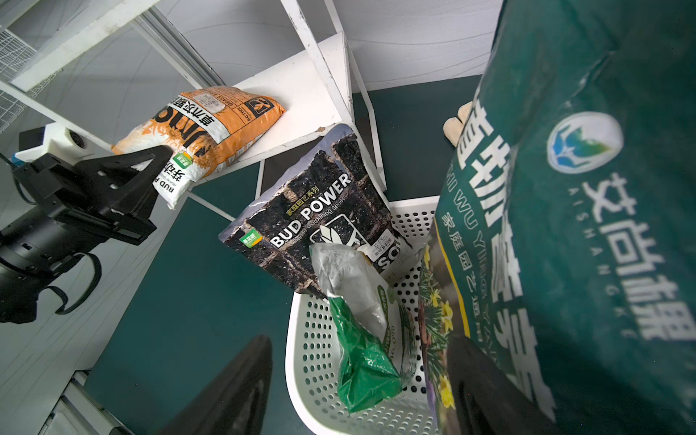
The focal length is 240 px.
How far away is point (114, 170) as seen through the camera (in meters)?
0.26

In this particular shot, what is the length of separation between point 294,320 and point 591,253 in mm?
307

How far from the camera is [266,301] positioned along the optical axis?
0.44 metres

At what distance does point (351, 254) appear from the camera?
22.0 cm

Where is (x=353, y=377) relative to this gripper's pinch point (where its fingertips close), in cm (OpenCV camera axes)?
(-0.1, 6.6, 8.9)

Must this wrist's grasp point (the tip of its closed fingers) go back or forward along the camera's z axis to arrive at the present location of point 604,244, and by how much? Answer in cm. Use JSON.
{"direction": "back", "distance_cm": 3.0}

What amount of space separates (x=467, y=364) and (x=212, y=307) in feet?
1.70

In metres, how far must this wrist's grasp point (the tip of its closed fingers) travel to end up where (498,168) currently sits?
0.10

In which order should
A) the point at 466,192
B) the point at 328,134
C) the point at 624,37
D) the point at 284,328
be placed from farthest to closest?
the point at 284,328 > the point at 328,134 > the point at 466,192 > the point at 624,37

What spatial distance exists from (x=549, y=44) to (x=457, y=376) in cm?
10.9

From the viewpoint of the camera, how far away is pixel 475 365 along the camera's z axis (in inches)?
3.00

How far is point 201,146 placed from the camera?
28.0 centimetres

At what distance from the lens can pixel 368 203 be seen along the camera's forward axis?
0.29 metres

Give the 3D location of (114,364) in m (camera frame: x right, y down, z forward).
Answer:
(-0.489, 0.288, 0.496)

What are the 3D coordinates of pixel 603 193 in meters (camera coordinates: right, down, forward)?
(0.068, -0.005, 0.066)

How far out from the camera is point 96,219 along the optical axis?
24.2 centimetres

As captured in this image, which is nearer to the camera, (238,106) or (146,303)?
(238,106)

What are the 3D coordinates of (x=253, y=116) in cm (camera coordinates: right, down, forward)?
(-13.6, -12.0, 32.6)

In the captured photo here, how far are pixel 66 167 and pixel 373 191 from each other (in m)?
0.31

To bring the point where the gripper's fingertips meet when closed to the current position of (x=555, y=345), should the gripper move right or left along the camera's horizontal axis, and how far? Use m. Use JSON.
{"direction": "right", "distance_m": 0.062}

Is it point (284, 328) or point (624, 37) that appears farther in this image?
point (284, 328)

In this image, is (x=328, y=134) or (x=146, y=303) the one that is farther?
(x=146, y=303)

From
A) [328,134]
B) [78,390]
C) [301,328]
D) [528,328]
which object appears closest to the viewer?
[528,328]

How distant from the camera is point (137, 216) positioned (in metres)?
0.26

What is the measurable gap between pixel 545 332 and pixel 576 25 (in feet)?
0.29

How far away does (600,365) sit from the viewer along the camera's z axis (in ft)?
0.21

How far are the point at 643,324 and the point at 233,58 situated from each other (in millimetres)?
821
